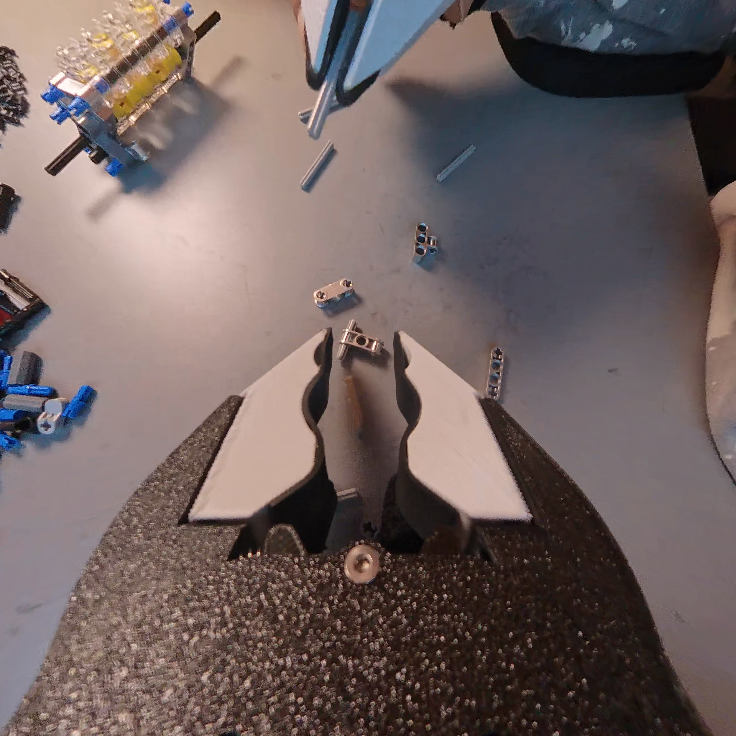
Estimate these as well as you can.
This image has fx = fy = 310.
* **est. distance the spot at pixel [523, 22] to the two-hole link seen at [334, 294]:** 0.241 m
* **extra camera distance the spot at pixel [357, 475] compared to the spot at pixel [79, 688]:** 0.112 m
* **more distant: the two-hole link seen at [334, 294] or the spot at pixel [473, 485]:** the two-hole link seen at [334, 294]
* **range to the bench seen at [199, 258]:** 0.175 m
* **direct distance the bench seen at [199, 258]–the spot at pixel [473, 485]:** 0.182 m
